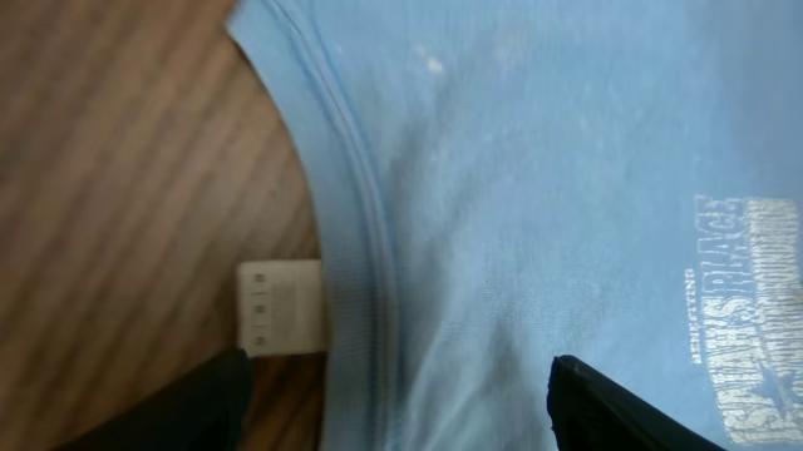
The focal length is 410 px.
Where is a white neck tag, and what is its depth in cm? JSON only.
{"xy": [282, 307], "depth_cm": 12.1}
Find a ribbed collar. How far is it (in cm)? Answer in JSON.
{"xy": [358, 226], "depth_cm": 12.8}
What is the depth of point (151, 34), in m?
0.12
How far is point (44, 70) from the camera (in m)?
0.11
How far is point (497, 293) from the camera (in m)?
0.14
